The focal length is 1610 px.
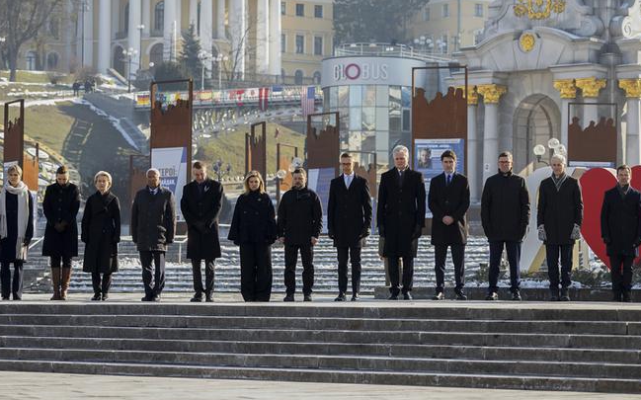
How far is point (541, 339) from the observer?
1503 cm

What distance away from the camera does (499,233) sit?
63.2 feet

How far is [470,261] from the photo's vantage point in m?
29.8

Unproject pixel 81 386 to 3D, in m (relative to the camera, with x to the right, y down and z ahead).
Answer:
(-2.08, 1.63, 14.06)

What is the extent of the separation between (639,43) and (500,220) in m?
23.9

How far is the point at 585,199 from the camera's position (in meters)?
22.7

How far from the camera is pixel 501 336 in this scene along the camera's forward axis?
15.2 m

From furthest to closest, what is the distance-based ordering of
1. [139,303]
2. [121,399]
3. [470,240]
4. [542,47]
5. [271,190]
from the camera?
[271,190] → [542,47] → [470,240] → [139,303] → [121,399]

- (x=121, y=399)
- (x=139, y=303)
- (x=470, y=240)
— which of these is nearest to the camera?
(x=121, y=399)

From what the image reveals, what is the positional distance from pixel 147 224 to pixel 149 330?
11.5 ft

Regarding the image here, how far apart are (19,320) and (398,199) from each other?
468 cm

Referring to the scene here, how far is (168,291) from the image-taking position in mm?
26258

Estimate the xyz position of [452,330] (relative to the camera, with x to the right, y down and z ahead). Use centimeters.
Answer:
(128, 126, 1560)

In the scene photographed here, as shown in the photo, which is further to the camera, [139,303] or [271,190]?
[271,190]

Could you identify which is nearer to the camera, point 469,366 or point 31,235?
point 469,366

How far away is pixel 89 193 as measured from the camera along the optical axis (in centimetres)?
7140

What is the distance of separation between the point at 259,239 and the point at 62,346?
3506mm

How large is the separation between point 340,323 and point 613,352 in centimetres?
306

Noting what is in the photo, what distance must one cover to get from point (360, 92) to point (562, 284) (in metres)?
55.6

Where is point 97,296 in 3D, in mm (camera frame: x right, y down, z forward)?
(-2780, 1205, 20097)

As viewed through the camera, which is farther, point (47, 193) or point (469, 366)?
point (47, 193)

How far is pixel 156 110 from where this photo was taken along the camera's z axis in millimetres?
30628

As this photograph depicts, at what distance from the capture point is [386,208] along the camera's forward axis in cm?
1932
